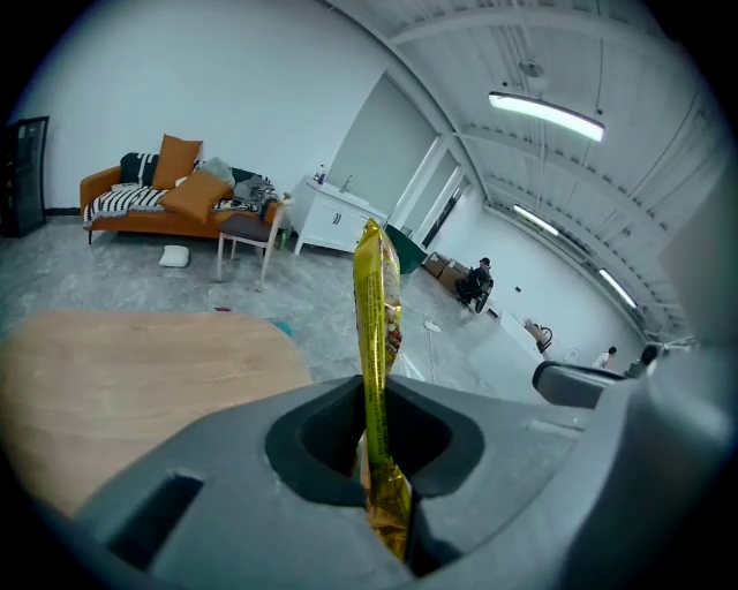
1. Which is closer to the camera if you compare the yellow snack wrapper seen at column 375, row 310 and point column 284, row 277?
the yellow snack wrapper seen at column 375, row 310
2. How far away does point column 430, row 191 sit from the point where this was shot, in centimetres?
323.0 cm
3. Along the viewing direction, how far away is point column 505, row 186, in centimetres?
305.3 cm
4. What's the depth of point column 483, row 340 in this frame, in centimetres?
164.6 cm
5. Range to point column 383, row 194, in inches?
105.7 in
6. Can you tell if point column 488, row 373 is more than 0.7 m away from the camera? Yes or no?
yes
